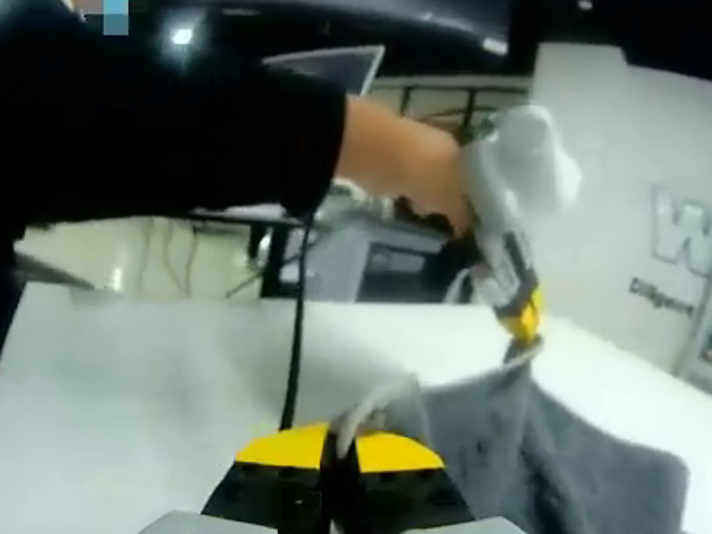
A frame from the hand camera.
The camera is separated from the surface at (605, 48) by 80.3 in.
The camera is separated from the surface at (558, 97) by 92.9 in.
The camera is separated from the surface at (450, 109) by 150.9 in.
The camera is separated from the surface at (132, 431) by 7.6 in.
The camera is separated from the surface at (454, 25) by 16.8 in.
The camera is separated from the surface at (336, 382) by 13.8 in.
